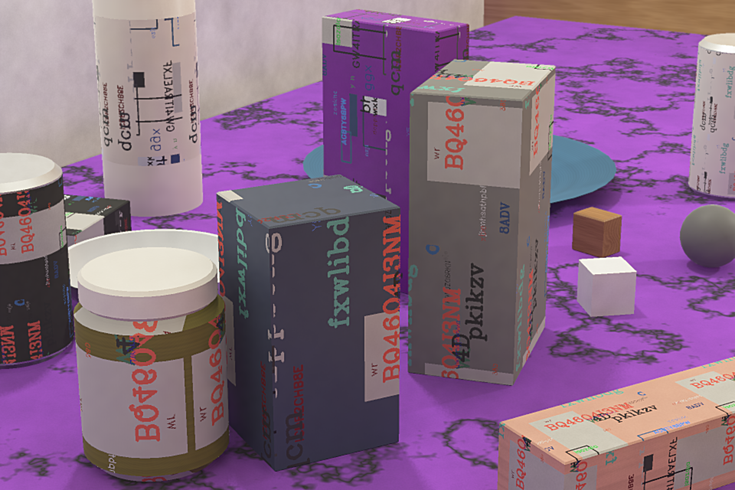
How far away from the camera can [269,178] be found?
1191 mm

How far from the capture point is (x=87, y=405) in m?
0.691

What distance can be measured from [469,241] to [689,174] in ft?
1.408

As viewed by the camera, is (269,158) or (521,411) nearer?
(521,411)

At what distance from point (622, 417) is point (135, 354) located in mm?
229

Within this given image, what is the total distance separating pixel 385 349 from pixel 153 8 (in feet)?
1.417

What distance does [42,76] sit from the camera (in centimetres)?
126.3

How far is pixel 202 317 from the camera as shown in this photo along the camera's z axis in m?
0.679

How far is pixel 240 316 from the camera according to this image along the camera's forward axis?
2.336 feet

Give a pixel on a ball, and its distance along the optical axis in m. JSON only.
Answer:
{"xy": [709, 236], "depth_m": 0.959}

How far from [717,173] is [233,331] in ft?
1.746

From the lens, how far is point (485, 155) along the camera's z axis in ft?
2.498

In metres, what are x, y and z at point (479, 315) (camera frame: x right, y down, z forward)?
(0.062, 0.039, 0.791)

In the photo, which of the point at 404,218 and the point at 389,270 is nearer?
the point at 389,270

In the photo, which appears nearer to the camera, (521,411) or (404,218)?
(521,411)

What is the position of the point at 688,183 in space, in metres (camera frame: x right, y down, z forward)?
(0.258, -0.050, 1.157)

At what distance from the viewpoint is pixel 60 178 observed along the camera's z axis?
0.817 meters

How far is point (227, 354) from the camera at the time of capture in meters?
0.738
